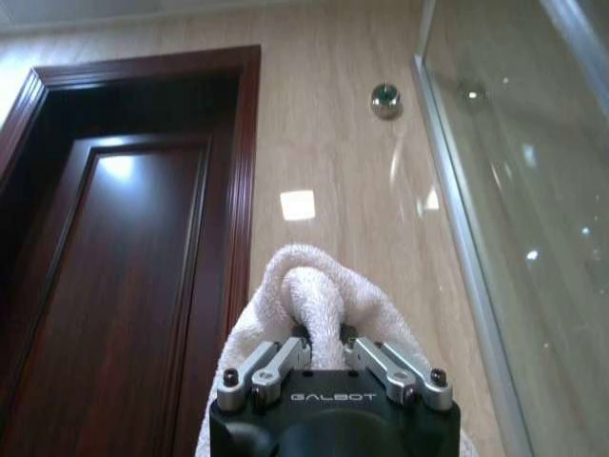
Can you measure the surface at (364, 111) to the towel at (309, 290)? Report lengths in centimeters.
81.1 centimeters.

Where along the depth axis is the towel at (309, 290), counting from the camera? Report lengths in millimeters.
182 millimeters.

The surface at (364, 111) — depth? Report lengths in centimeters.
91.7 centimeters.

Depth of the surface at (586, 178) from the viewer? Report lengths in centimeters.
41.3 centimeters.

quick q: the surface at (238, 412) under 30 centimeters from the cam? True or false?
True.

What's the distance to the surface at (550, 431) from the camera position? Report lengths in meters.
0.508 meters.

